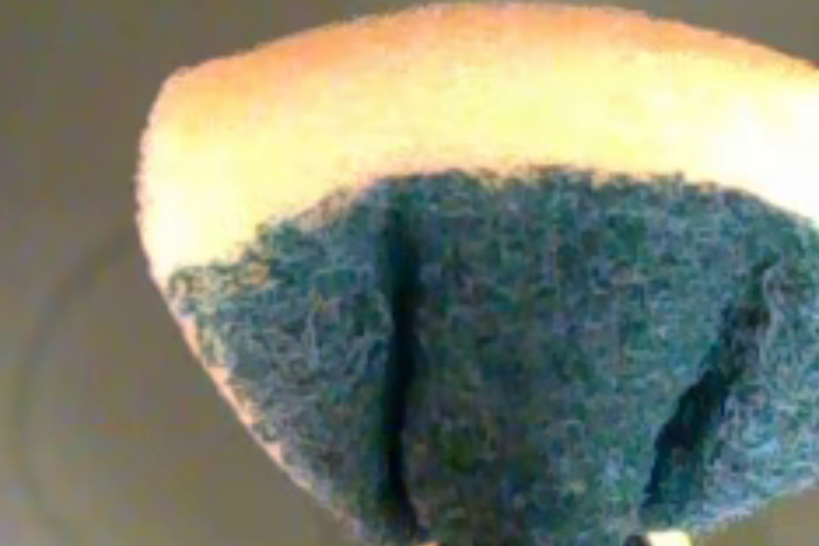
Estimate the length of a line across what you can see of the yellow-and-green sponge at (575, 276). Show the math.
Physical span ≈ 4.4 cm
Edge pixels: (396, 12), (740, 519)
Apparent span = sqrt((740 - 396)^2 + (519 - 12)^2) = 613 px
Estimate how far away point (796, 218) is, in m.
0.068
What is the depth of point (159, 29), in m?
0.145
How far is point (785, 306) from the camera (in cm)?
7.1
